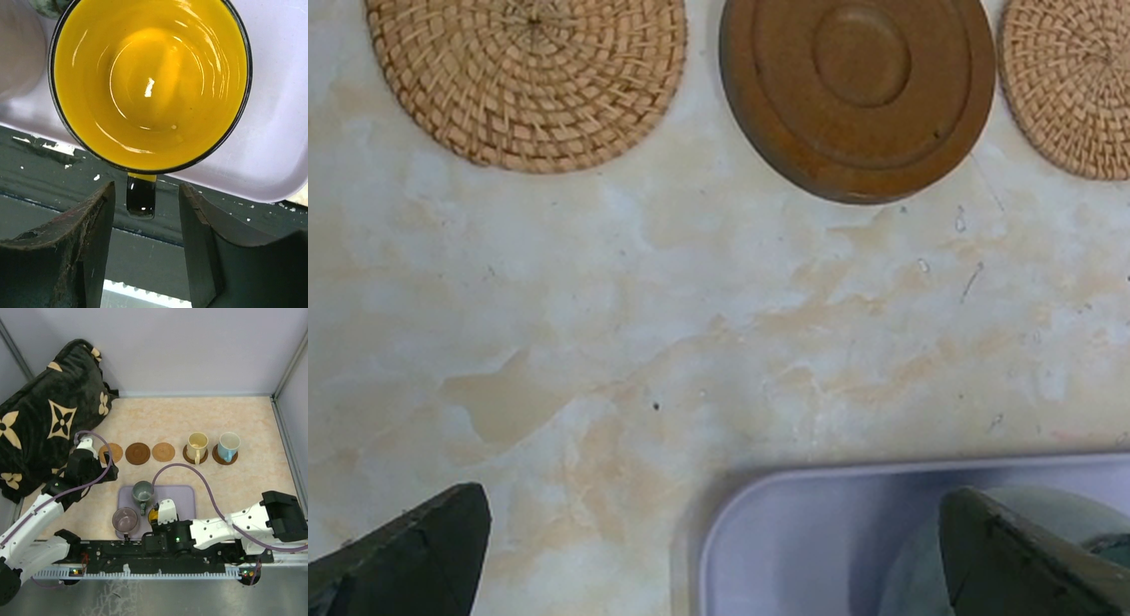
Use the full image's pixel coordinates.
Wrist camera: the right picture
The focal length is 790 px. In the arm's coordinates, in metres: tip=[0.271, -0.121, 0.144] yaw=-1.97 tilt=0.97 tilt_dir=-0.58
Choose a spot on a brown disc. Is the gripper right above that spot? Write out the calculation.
Brown disc: at (858, 57)
Going straight down, the gripper lands at: (626, 489)
Error right in the picture ≈ 0.085 m
Error up in the picture ≈ 0.159 m
Picture right, in the arm's axes = (cos(yaw), sin(yaw)) = (cos(-1.97), sin(-1.97)) = (-0.389, -0.921)
Picture up, in the arm's axes = (-sin(yaw), cos(yaw)) = (0.921, -0.389)
Move = error right × picture right + error up × picture up = 0.085 × (-0.389, -0.921) + 0.159 × (0.921, -0.389) = (0.113, -0.140) m
Goal = tip + move = (0.271, -0.121) + (0.113, -0.140) = (0.384, -0.261) m
Length of the move = √(0.113² + (-0.140)²) = 0.180 m
Lined up (within 0.02 m)? 0.180 ≥ 0.02, so no
